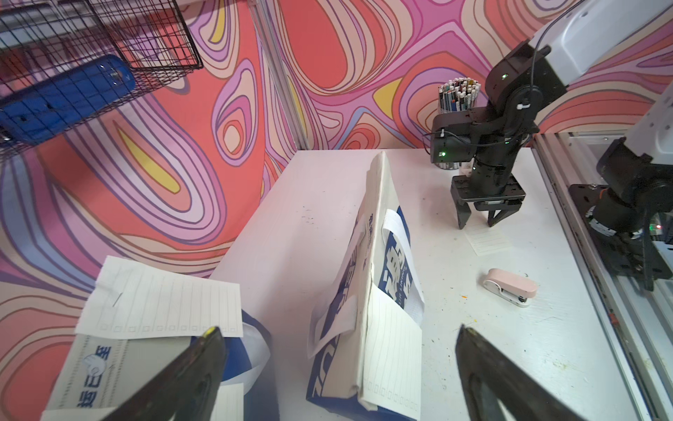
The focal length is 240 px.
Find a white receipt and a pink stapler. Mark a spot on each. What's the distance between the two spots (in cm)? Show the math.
White receipt: at (143, 301), depth ≈ 22.9 cm
Pink stapler: at (503, 282), depth ≈ 37.2 cm
Gap across the image ≈ 45.1 cm
Depth gap = 37.2 - 22.9 = 14.3 cm
Total distance = √(gap across the image² + depth gap²) = √(45.1² + 14.3²) = 47.3 cm
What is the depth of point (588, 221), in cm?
43.2
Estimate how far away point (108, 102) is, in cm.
25.7
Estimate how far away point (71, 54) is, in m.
0.334
